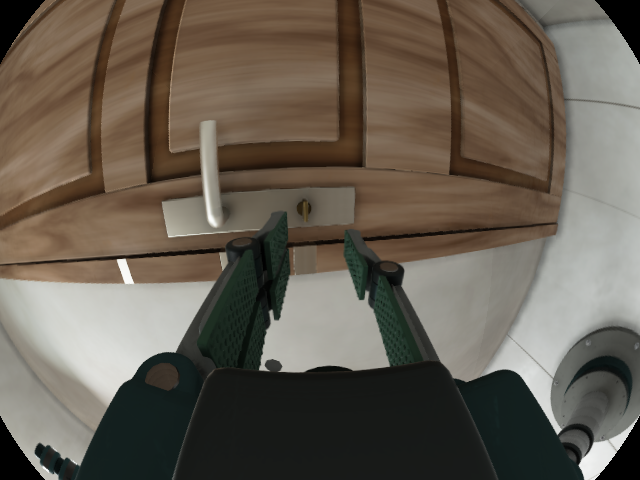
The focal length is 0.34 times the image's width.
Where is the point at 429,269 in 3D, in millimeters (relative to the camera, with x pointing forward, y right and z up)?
(473, 259, -70)

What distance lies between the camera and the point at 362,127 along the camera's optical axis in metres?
0.31

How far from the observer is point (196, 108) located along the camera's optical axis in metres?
0.24

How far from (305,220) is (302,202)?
0.087 ft

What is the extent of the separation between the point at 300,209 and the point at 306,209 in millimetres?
21

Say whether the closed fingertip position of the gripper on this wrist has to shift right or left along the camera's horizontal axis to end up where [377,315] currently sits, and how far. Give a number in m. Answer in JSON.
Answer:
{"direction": "right", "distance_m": 0.036}

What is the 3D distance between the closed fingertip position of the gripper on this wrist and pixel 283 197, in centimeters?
15.9

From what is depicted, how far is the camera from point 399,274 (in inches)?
4.69

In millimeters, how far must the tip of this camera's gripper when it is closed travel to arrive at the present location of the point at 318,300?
282

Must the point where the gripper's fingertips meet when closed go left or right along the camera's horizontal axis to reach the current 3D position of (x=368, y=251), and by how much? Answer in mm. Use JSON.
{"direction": "right", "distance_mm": 36}

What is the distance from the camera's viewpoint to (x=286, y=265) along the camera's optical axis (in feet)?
0.60

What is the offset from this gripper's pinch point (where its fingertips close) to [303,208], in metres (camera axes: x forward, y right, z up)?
(0.124, -0.020, 0.055)

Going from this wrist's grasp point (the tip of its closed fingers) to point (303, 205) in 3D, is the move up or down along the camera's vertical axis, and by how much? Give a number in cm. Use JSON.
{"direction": "up", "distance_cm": 5.9}

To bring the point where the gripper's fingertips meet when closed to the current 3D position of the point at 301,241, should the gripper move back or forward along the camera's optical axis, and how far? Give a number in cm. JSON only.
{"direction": "forward", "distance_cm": 16.7}

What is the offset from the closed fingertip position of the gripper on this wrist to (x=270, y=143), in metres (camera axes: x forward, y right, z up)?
(0.117, -0.069, 0.151)

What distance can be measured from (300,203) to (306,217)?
0.03 meters

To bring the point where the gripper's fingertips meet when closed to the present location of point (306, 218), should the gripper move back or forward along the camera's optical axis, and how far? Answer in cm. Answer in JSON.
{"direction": "forward", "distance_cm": 12.6}

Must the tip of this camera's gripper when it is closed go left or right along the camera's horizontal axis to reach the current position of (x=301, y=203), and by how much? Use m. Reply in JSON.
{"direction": "left", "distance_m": 0.024}

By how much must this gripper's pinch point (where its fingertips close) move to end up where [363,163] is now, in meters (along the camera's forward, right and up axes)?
(0.151, 0.071, 0.132)

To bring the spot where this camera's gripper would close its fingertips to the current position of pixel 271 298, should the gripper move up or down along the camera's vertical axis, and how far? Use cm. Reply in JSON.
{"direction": "down", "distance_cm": 2.6}
